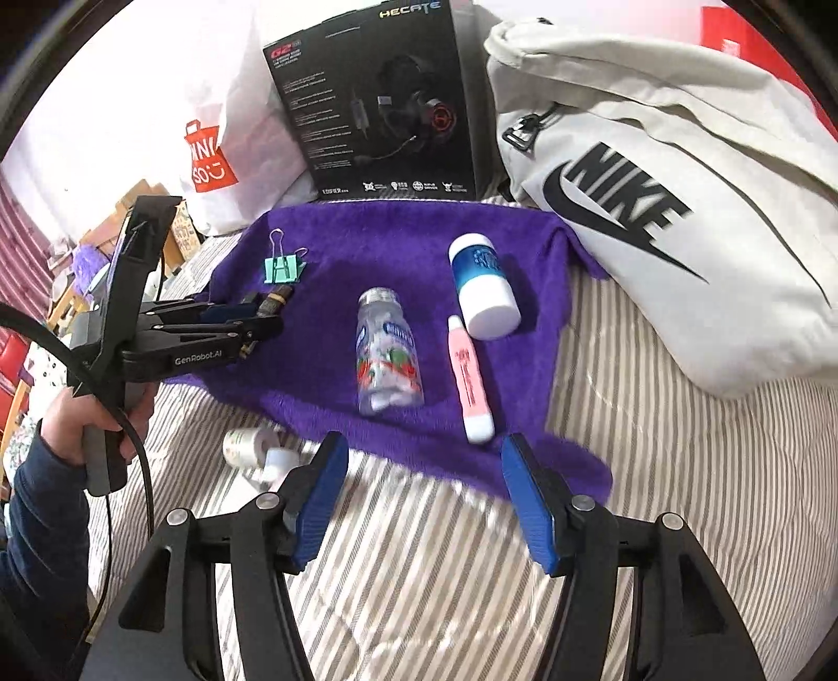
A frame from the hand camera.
### Looking at the gripper camera image, is the candy bottle located at column 388, row 351 narrower than 8 cm?
Yes

### What should the robot do to move the candy bottle located at column 388, row 351 to where the pink tube located at column 470, row 380 is? Give the distances along the camera's left/right, up/down and forward/back. Use centimetres.
right by 4.8 / down by 1.7 / forward by 0.5

